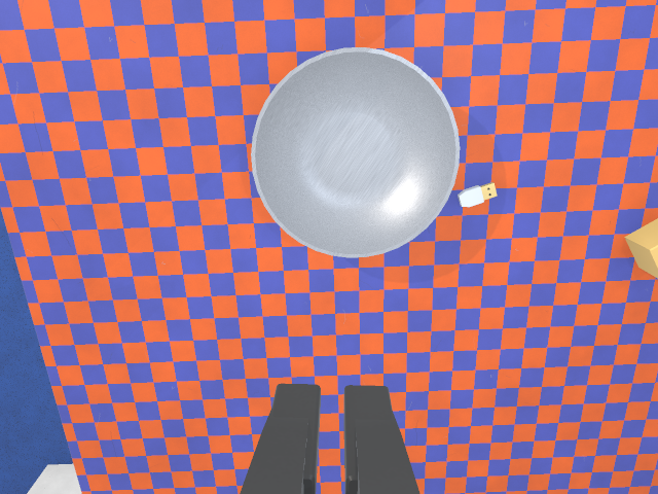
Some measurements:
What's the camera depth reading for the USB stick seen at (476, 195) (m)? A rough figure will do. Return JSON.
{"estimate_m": 0.39}

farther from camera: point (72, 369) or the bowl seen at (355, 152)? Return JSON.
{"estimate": "point (72, 369)"}

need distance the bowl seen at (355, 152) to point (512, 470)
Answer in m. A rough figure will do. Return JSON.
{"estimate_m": 0.39}

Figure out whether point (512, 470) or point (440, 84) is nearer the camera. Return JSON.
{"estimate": "point (440, 84)"}

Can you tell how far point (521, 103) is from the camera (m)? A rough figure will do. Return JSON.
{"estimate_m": 0.37}

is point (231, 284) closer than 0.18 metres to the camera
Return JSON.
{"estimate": false}

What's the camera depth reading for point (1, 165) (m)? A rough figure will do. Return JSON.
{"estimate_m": 0.38}

